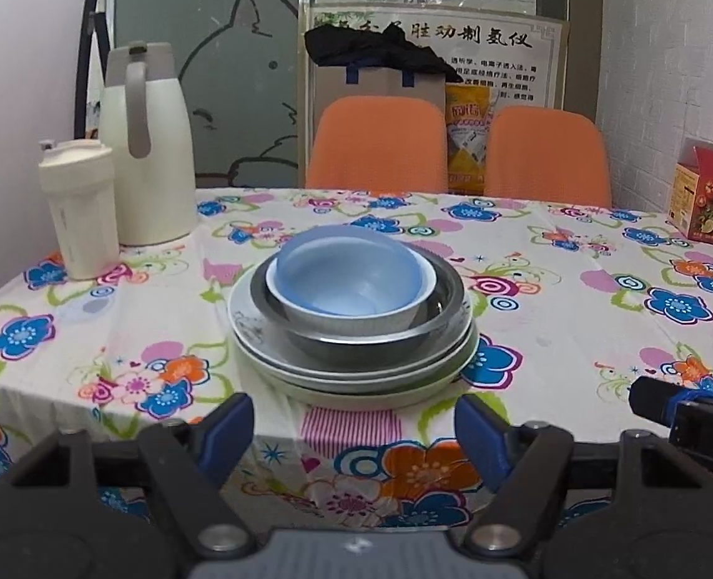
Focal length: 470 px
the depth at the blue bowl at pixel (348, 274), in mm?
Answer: About 321 millimetres.
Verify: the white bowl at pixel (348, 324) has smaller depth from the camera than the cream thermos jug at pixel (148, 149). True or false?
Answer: True.
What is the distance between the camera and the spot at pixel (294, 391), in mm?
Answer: About 287 millimetres.
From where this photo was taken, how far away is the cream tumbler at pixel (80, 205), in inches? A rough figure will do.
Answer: About 16 inches.
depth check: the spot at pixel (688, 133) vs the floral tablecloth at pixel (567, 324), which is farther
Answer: The spot at pixel (688, 133).
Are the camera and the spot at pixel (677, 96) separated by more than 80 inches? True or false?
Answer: False.
